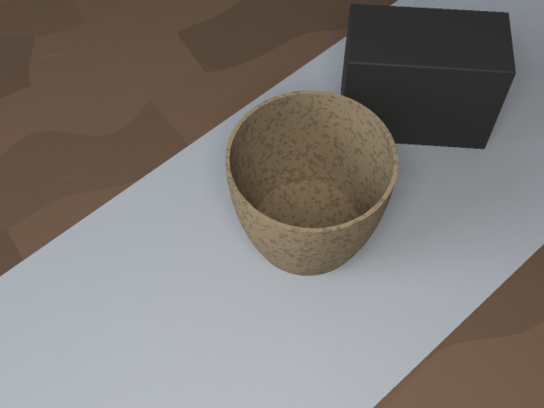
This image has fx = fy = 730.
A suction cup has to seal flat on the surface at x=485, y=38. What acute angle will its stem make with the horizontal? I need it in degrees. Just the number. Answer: 90
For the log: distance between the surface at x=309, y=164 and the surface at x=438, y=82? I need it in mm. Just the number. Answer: 95
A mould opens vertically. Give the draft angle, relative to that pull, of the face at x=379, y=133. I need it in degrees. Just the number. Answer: 2
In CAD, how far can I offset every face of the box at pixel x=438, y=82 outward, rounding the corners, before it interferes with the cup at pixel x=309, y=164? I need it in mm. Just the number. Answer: 25
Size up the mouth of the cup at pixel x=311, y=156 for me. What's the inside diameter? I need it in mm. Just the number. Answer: 90
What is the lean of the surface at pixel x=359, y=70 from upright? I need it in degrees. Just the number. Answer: 0
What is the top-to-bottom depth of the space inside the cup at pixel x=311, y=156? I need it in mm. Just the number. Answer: 74
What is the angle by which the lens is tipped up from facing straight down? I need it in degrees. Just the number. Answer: 32
